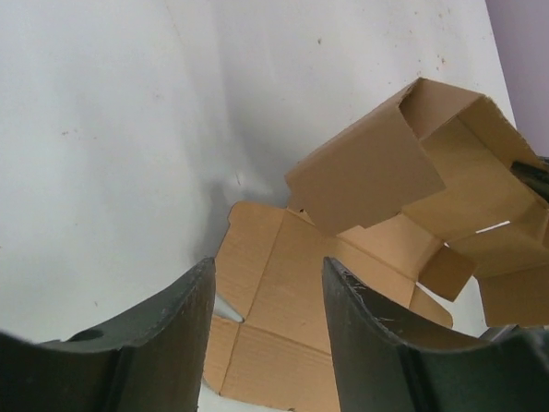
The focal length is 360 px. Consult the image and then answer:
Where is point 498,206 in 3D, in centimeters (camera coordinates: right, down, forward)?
(17.9, 0.0, 28.7)

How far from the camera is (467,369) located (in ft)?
0.145

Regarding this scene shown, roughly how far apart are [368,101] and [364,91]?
1.1 cm

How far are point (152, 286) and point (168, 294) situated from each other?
131 millimetres

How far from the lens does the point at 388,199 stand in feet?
0.695

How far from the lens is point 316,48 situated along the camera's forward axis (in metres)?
0.361

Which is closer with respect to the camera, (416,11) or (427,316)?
(427,316)

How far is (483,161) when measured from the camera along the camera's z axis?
0.253m

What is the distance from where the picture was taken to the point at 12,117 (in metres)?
0.195

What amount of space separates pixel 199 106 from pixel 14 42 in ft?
0.372

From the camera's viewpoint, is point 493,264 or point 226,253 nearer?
point 226,253

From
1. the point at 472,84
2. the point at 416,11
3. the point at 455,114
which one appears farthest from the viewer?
the point at 472,84

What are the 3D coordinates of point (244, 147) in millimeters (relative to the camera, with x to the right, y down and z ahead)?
(-24, -46, 284)

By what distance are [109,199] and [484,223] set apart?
0.297m

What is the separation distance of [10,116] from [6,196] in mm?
44

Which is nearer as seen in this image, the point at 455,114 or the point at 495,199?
the point at 455,114

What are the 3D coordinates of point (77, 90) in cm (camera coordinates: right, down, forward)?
(-11.9, -7.0, 21.6)

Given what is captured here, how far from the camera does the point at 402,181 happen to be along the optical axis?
0.665 ft

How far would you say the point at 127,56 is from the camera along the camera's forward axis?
0.239 m

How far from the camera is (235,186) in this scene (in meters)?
0.273

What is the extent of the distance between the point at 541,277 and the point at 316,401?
8.51 inches

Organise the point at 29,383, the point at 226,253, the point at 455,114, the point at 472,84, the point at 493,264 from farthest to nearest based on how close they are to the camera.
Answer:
the point at 472,84
the point at 493,264
the point at 226,253
the point at 455,114
the point at 29,383

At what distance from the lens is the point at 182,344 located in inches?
3.67
